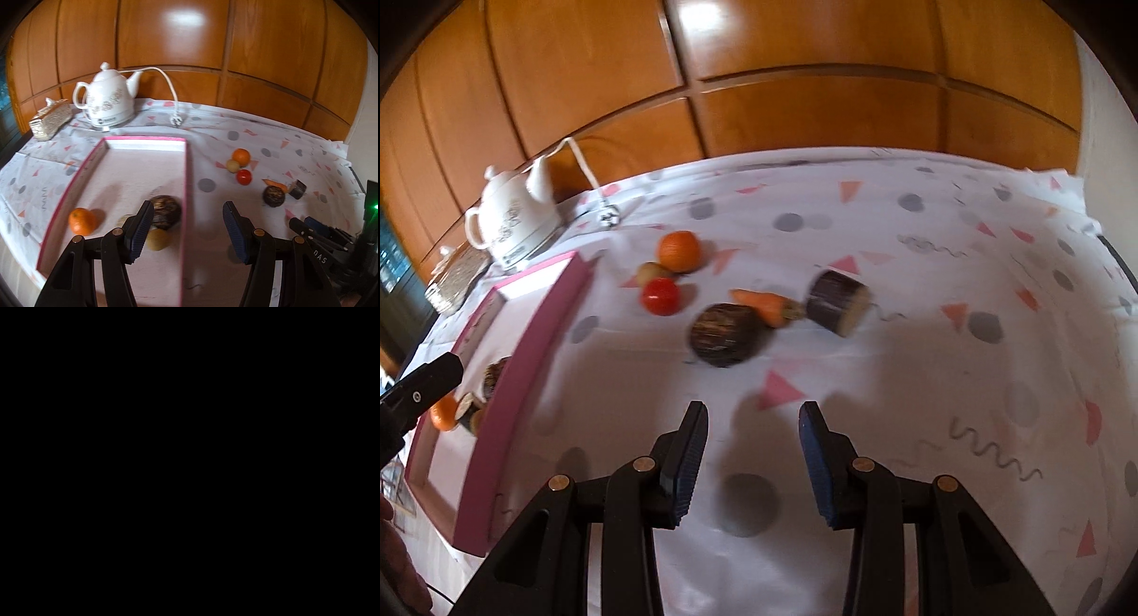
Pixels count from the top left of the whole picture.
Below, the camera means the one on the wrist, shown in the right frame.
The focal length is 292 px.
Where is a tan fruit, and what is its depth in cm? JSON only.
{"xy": [651, 273], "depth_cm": 22.3}
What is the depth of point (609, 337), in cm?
20.4
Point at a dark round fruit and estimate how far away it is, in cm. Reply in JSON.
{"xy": [726, 334], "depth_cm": 16.2}
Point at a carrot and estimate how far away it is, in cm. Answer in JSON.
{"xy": [766, 305], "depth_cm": 18.0}
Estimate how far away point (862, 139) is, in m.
0.352
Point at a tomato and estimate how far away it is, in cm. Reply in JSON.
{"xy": [661, 297], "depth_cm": 20.1}
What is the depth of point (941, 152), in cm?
33.2
